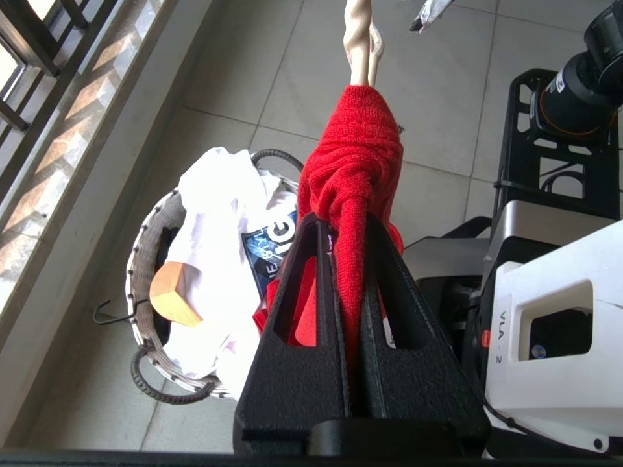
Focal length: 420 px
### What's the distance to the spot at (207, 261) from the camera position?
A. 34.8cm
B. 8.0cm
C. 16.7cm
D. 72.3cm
D

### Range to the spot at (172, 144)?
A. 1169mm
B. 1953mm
A

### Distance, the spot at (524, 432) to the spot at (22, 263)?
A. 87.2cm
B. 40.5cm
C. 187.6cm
A

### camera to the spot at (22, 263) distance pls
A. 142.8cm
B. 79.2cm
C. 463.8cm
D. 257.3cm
B

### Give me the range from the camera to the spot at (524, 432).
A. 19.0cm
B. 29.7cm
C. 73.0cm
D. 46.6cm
D

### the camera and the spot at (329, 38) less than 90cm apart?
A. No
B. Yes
A

